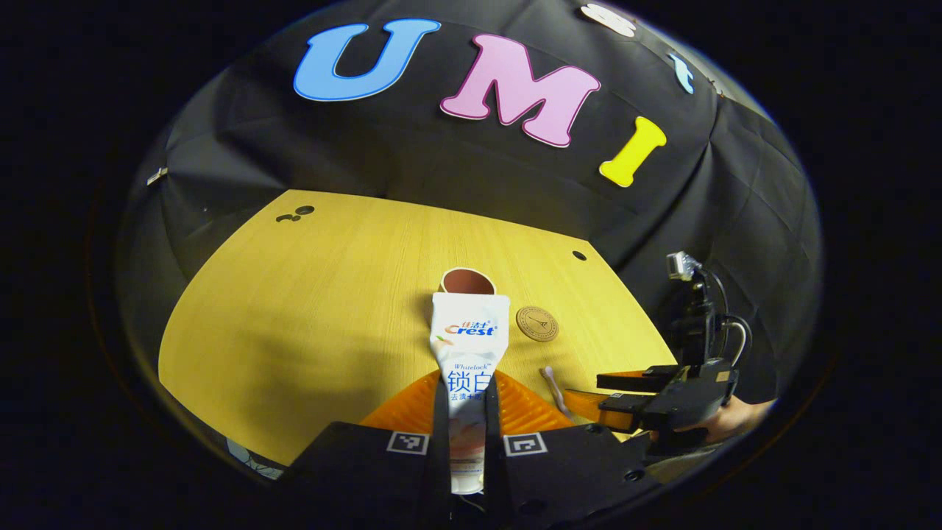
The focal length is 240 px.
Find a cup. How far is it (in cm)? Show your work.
Pixel: (466, 280)
Endpoints: (441, 281), (491, 281)
Span in pixels = 491 - 441 = 50 px
Real span ≈ 7.1 cm
Depth = focal length × real span / span in pixels = 240 × 7.1 / 50 = 34.1 cm
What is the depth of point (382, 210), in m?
0.595
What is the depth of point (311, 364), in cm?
23.7
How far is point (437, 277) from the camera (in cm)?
45.6
